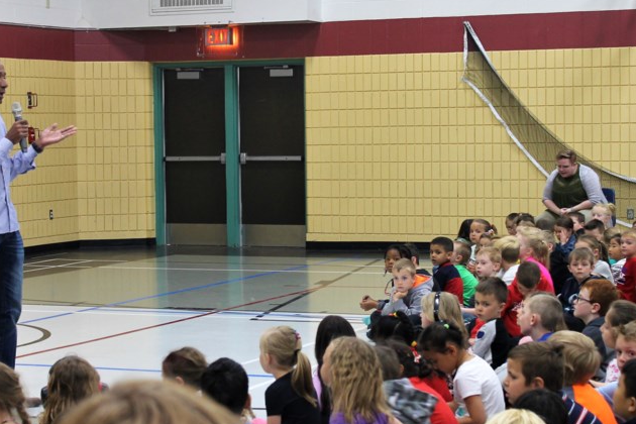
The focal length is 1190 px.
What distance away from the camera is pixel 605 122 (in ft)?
44.4

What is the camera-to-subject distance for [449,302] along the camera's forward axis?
552 centimetres

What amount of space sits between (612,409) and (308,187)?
1039 centimetres

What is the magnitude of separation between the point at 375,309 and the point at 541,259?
1245mm

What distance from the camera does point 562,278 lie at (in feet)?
27.1

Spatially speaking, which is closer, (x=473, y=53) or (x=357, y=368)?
(x=357, y=368)

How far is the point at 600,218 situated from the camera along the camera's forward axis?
32.5ft

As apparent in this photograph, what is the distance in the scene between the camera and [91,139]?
15345 millimetres

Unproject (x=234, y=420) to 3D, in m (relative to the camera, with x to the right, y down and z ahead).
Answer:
(-0.09, 0.22, 1.25)

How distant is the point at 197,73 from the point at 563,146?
15.7 feet

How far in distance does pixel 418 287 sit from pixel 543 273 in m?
0.79

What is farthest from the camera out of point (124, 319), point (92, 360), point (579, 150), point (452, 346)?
point (579, 150)

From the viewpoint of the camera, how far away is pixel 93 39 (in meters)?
15.2

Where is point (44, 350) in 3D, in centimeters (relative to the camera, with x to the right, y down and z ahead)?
(-186, 94, 807)

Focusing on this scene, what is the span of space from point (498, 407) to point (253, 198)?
10774mm

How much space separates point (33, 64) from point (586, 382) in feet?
36.9

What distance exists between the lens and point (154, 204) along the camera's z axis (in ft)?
51.2

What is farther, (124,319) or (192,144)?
(192,144)

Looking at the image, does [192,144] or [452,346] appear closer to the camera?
[452,346]

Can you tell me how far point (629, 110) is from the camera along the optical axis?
1345cm

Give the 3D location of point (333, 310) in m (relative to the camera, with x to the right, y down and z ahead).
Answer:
(0.13, 0.82, 9.95)

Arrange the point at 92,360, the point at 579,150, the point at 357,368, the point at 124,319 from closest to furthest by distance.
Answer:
1. the point at 357,368
2. the point at 92,360
3. the point at 124,319
4. the point at 579,150

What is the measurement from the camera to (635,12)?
13313 mm
